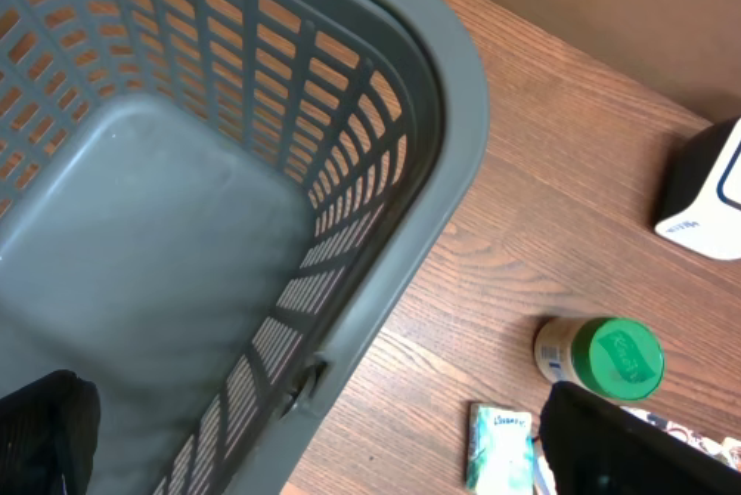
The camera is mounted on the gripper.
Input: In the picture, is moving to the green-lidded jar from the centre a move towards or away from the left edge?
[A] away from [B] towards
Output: [A] away from
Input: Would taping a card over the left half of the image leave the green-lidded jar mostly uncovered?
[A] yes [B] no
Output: [A] yes
